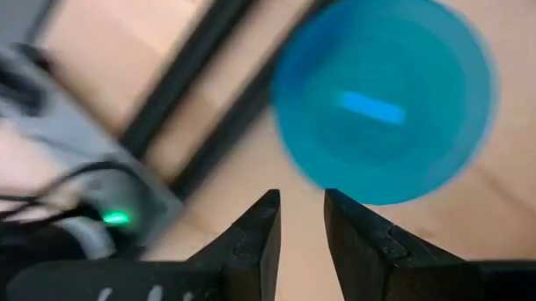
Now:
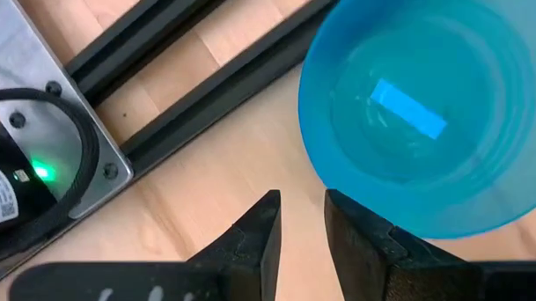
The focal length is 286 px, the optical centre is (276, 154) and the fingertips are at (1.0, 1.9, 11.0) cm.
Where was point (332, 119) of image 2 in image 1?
[313, 130]
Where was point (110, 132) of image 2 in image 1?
[158, 176]
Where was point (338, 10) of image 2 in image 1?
[296, 44]
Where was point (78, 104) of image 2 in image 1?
[130, 163]
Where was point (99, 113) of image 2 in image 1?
[144, 165]
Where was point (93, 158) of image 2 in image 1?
[151, 199]
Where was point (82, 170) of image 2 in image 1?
[145, 209]
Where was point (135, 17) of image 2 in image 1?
[152, 93]
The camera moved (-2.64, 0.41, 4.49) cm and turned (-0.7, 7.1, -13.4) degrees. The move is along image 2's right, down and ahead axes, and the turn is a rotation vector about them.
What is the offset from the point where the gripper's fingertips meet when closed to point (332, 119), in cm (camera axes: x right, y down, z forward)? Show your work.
Match in image 1: (313, 130)
Lens distortion: small
Without the rotation = (313, 130) rotated by (0.7, -7.1, 13.4) degrees = (283, 132)
Parallax in x = 283 − 332 = -49 px
Pixels from centre = 283 − 276 = 7 px
Depth = (focal length × move right − pixels from centre × move ahead) ÷ parallax = (286 × (-2.64) − 7 × 4.49) ÷ (-49) = (-755.04 − 31.43) ÷ (-49) = -786.47 ÷ (-49) = 16.1 cm
Right of the camera = (x − centre x) × depth ÷ focal length = (332 − 276) × 16.1 ÷ 286 = 3.2 cm
Down from the camera = (y − centre y) × depth ÷ focal length = (119 − 154) × 16.1 ÷ 286 = -2.0 cm
From the fingertips = (right, down, depth) − fingertips = (3.2, -2.0, 16.1) − (1.0, 1.9, 11.0) = (2.2, -3.9, 5.1) cm
Would the fingertips close on that exact spot? no
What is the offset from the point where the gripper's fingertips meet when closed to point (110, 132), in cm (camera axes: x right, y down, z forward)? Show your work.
Match in image 1: (158, 176)
Lens distortion: small
Without the rotation = (158, 176) rotated by (0.7, -7.1, 13.4) degrees = (113, 140)
Parallax in y = 140 − 132 = 8 px, too small to triangulate
Depth by eye ≈ 17.7 cm
Right of the camera = (x − centre x) × depth ÷ focal length = (110 − 276) × 17.7 ÷ 286 = -10.3 cm
Down from the camera = (y − centre y) × depth ÷ focal length = (132 − 154) × 17.7 ÷ 286 = -1.4 cm
From the fingertips = (right, down, depth) − fingertips = (-10.3, -1.4, 17.7) − (1.0, 1.9, 11.0) = (-11.3, -3.3, 6.7) cm
Would the fingertips close on that exact spot? no
